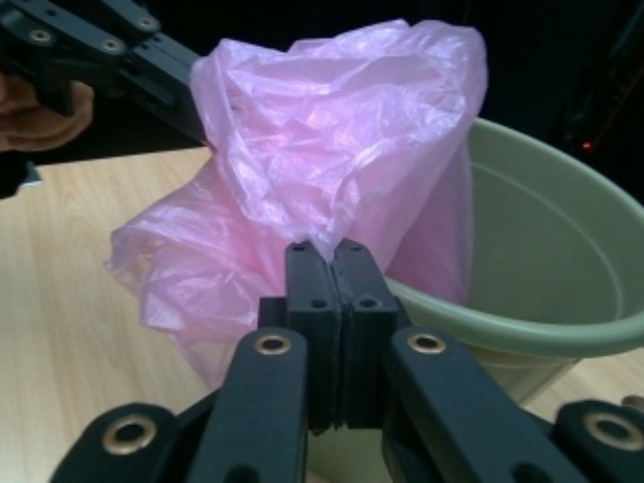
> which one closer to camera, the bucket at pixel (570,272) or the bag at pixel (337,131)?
the bag
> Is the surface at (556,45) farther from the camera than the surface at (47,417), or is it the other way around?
the surface at (556,45)
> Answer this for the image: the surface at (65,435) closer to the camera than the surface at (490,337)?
no
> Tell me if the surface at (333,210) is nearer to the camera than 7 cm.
no
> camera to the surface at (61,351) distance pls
approx. 32.5 cm
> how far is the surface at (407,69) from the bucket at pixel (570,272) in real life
approx. 18.3 cm
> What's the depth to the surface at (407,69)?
approx. 18.0 cm
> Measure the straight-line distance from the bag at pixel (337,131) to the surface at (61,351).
approx. 29.2 cm
